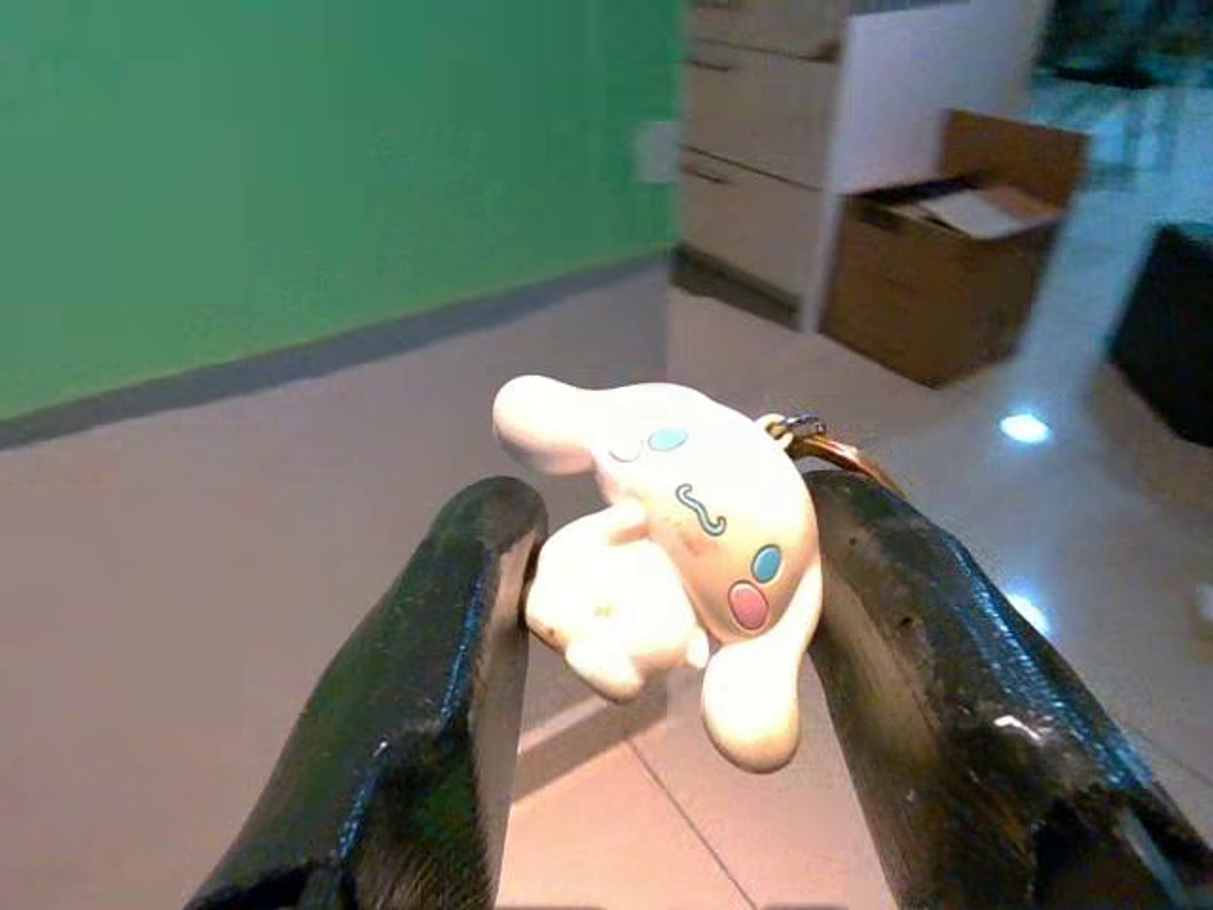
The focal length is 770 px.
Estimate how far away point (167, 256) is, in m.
0.415
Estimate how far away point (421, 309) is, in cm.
51.7
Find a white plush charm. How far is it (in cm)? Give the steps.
Pixel: (696, 550)
Edges: (537, 567), (819, 583)
Size in the image = sqrt((819 - 537)^2 + (583 - 567)^2) = 282 px
Actual size ≈ 3.2 cm
Depth = focal length * actual size / size in the image = 770 * 3.2 / 282 = 8.7 cm
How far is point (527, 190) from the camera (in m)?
0.519
